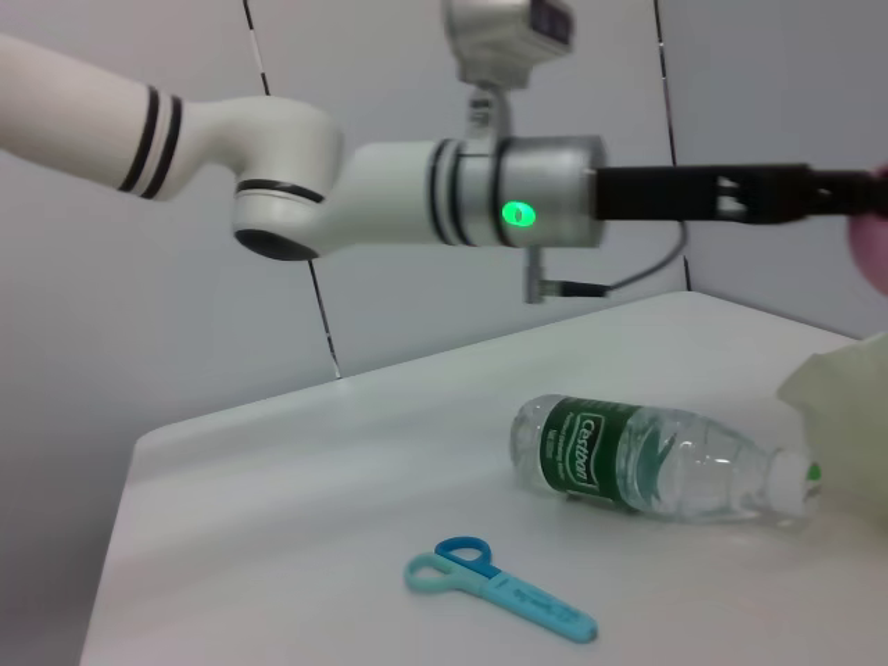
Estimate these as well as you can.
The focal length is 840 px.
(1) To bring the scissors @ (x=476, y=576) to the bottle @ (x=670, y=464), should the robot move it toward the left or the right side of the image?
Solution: Right
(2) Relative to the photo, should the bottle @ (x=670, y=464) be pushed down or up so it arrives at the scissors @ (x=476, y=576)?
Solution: Down
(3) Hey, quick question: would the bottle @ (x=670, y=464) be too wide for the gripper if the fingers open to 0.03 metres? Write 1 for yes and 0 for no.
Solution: 1
